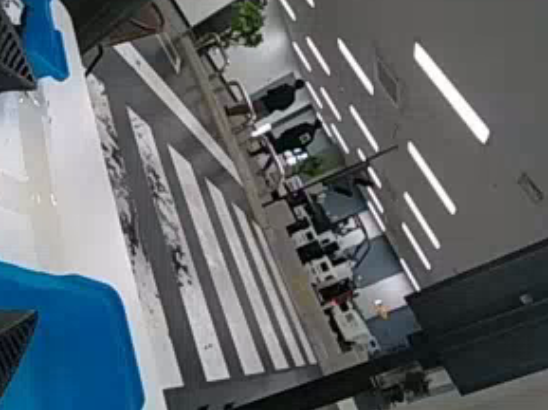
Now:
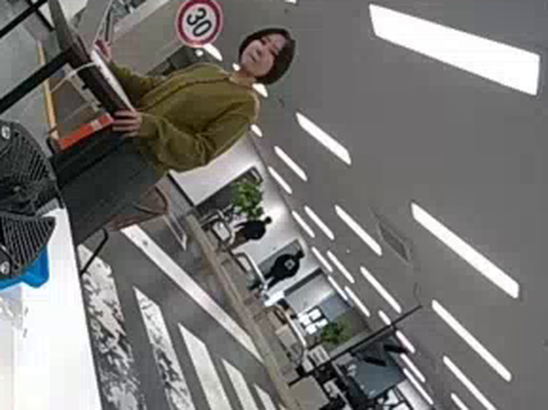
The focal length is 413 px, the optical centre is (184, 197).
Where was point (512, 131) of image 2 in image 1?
out of view
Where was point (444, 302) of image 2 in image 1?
[418, 144]
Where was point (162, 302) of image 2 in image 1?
[153, 123]
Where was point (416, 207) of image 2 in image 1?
[417, 47]
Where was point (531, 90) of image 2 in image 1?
out of view
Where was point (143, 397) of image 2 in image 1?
[133, 202]
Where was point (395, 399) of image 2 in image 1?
[353, 225]
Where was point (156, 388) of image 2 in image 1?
[145, 196]
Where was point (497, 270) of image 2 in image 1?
[475, 116]
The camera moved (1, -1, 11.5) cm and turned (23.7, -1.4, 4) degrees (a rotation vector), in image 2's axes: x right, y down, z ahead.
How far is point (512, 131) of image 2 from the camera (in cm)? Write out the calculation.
In image 1: out of view, so can't triangulate
Depth ≈ 260.8 cm
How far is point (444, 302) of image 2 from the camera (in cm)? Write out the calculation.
In image 1: (418, 144)
Lens distortion: small
Without the rotation = (418, 144) rotated by (-23.7, 1.4, -4) degrees = (440, 301)
Disparity in x = 440 − 444 = -4 px, too small to triangulate
Depth ≈ 529.4 cm
